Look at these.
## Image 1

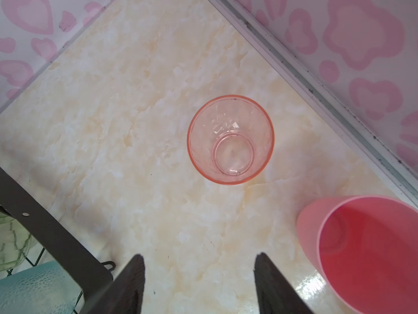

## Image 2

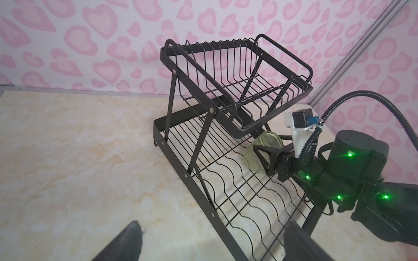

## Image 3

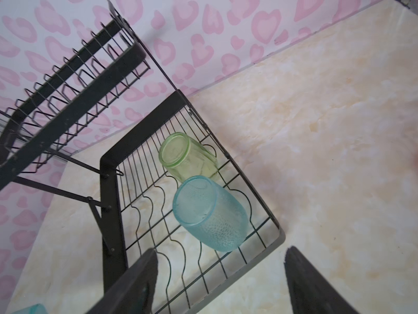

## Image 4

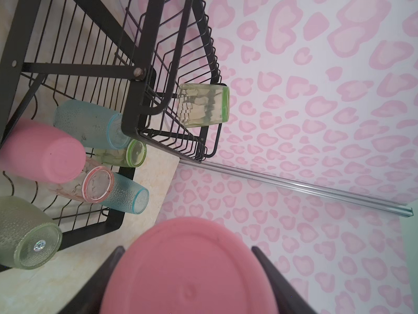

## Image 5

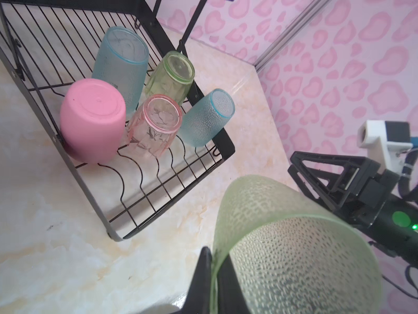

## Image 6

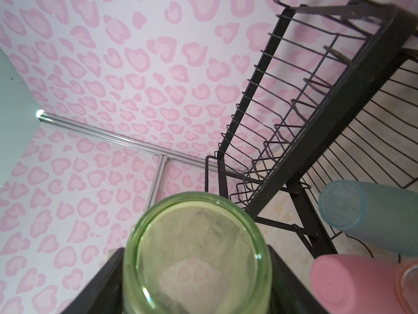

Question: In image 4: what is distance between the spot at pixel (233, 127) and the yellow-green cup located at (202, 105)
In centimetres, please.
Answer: 37.6 cm

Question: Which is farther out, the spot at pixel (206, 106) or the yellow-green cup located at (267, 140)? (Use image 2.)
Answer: the yellow-green cup located at (267, 140)

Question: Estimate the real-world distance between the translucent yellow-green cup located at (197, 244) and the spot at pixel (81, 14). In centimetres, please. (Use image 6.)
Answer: 55.2 cm

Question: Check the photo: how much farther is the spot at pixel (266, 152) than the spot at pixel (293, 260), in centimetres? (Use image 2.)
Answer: 31.7 cm

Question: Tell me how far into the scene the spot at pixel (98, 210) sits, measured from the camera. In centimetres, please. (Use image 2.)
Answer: 34.7 cm

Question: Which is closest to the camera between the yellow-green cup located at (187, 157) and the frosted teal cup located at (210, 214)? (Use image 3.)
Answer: the frosted teal cup

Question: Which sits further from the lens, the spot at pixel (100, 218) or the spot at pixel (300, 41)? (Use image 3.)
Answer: the spot at pixel (300, 41)

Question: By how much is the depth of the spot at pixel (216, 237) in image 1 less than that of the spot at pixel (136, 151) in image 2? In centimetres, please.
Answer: 18.7 cm

